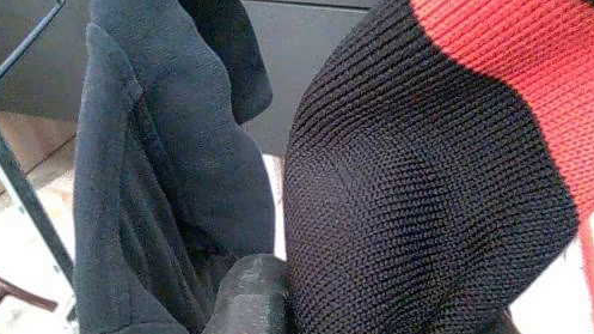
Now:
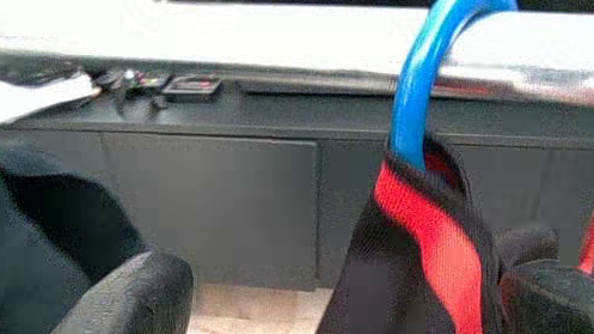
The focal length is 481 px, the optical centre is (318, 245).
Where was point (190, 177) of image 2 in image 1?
[308, 52]
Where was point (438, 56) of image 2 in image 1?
out of view
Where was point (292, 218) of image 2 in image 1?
hidden
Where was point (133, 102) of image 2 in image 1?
out of view
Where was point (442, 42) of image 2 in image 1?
out of view
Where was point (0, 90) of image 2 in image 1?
out of view
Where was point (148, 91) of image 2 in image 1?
out of view
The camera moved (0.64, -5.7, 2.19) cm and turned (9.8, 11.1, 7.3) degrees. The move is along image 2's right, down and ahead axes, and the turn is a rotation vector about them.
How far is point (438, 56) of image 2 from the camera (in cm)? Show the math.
Same point in image 1: out of view, so can't triangulate
Depth: about 10.6 cm
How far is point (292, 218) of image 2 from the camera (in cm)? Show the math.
Same point in image 1: hidden, so can't triangulate
Depth: about 83.3 cm
